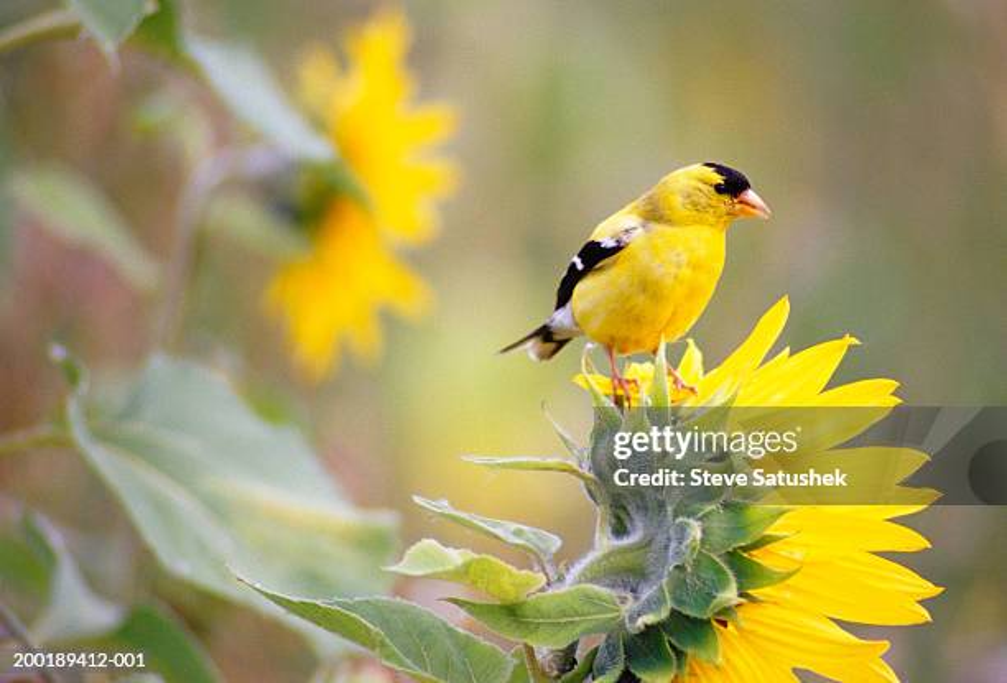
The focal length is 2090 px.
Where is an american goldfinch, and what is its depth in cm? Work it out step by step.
Location: (649, 265)
Opposite edges: (533, 357), (744, 176)
Size in the image = √((744 − 533)² + (357 − 176)²) = 278 px
Real size ≈ 9.8 cm
Distance from the camera = focal length × real size ÷ size in the image = 2090 × 9.8 ÷ 278 = 73.7 cm
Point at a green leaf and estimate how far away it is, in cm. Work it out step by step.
Location: (229, 491)
Opposite edges: (74, 392), (384, 590)
Size in the image = √((384 − 74)² + (590 − 392)²) = 368 px
Real size ≈ 18.2 cm
Distance from the camera = focal length × real size ÷ size in the image = 2090 × 18.2 ÷ 368 = 103.4 cm
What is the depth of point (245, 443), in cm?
107.9
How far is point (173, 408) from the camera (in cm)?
105.7
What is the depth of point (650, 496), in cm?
73.4
